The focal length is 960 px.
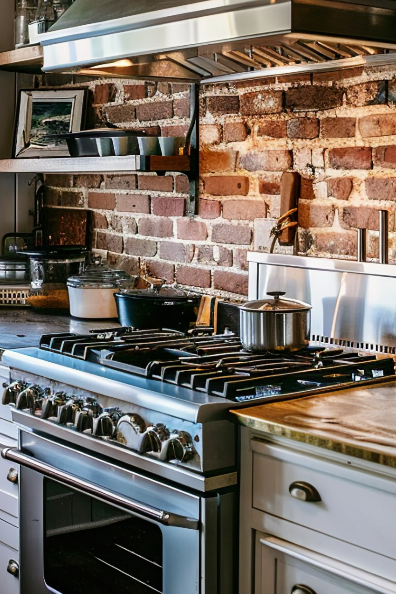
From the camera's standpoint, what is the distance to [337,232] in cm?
287

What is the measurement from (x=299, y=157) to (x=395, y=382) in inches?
34.1

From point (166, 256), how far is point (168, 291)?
0.84 ft

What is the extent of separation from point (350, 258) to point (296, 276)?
0.65 ft

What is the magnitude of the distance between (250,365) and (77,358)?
51 centimetres

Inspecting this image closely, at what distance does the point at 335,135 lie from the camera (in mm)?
2859

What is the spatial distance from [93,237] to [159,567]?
6.27 ft

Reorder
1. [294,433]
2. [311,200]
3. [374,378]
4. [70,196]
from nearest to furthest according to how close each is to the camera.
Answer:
[294,433], [374,378], [311,200], [70,196]

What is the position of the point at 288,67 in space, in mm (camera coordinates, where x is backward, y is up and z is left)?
(-2887, 701, -276)

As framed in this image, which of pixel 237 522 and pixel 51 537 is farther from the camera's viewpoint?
pixel 51 537

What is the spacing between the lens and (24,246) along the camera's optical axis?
4102 mm

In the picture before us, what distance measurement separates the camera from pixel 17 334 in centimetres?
332

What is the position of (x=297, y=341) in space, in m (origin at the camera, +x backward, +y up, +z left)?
(-2.61, -0.12, -0.27)

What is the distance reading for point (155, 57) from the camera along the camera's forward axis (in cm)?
265

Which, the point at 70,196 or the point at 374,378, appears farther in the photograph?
the point at 70,196

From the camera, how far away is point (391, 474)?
182 cm

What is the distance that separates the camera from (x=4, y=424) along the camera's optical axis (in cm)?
299

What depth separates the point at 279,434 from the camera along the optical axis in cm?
205

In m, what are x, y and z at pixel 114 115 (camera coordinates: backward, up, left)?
(-3.82, 0.73, 0.33)

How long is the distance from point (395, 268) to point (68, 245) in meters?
1.82

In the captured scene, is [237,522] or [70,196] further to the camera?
[70,196]

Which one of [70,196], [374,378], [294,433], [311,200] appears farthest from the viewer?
[70,196]

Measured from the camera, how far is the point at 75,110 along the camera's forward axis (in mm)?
3960
